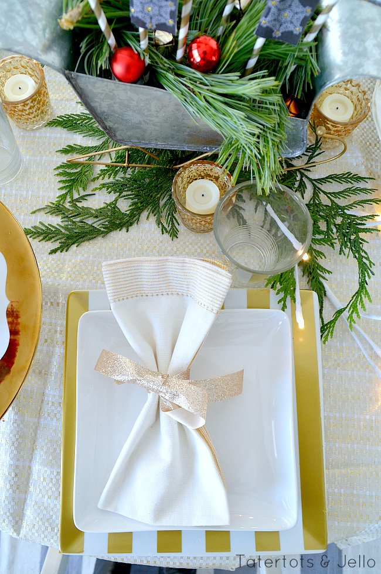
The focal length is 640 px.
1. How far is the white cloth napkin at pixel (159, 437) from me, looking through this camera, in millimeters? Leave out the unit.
657
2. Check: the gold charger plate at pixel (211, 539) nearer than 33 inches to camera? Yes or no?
yes
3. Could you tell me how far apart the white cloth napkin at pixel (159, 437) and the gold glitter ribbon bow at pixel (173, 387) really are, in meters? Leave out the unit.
0.060
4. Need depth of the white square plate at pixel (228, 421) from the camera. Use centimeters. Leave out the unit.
68.7
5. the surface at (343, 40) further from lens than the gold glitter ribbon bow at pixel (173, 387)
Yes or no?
no
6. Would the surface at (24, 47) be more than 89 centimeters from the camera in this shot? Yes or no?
no
